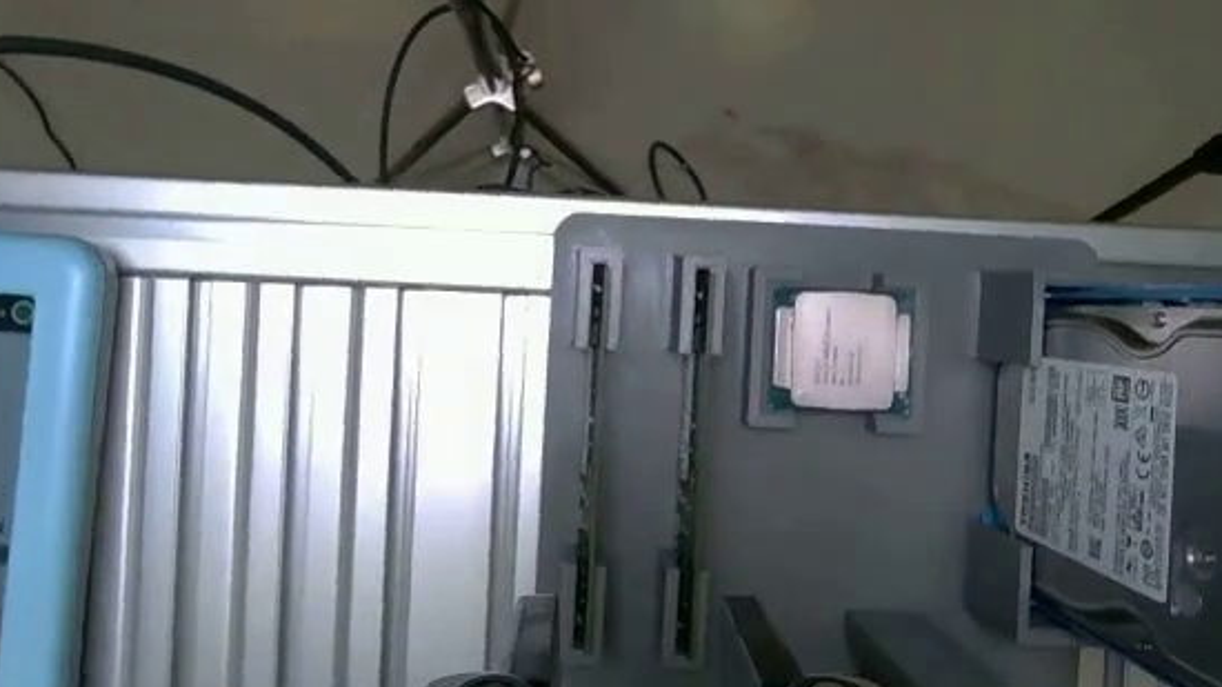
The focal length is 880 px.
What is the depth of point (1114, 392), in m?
0.26
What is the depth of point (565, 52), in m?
1.19
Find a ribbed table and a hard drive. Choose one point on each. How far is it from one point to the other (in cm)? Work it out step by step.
Ribbed table: pixel (327, 481), depth ≈ 33.0 cm
Hard drive: pixel (1105, 459), depth ≈ 25.9 cm
Gap across the image ≈ 25.2 cm
Depth gap = 33.0 - 25.9 = 7.1 cm
Total distance = √(gap across the image² + depth gap²) = √(25.2² + 7.1²) = 26.2 cm
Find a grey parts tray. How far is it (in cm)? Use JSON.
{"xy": [840, 525], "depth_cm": 32.8}
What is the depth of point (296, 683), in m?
0.33
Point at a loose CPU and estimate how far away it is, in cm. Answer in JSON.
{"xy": [840, 352], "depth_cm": 31.4}
